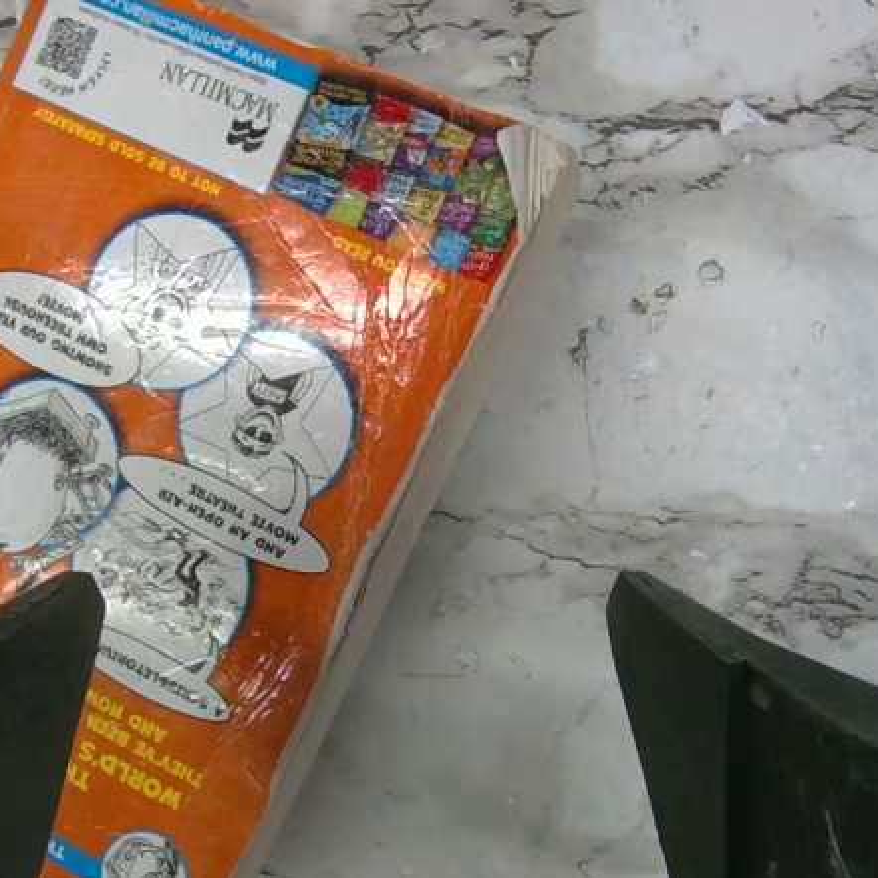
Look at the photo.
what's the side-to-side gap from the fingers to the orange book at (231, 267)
2.5 cm left
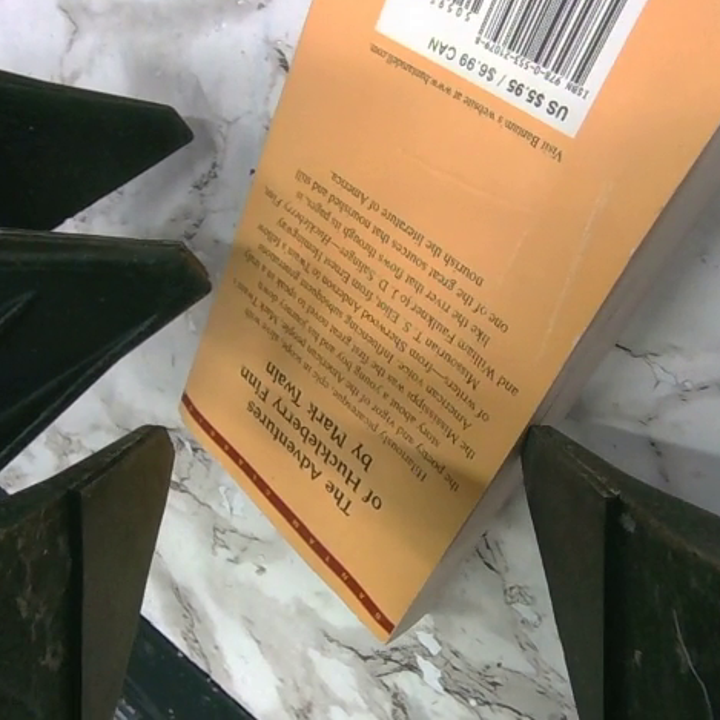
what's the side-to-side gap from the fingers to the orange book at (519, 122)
3.7 cm right
